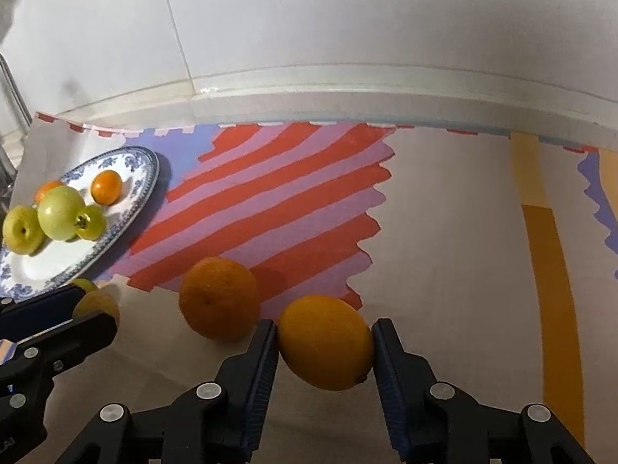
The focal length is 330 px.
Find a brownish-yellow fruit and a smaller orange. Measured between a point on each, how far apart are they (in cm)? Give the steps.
Brownish-yellow fruit: at (218, 294), depth ≈ 14.4 cm
Smaller orange: at (107, 184), depth ≈ 25.4 cm
Gap across the image ≈ 16.6 cm
Depth gap = 25.4 − 14.4 = 11.0 cm
Straight-line distance = √(gap across the image² + depth gap²) = √(16.6² + 11.0²) = 19.9 cm
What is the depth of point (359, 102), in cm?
26.6
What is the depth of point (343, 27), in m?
0.234
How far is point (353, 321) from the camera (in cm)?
10.8
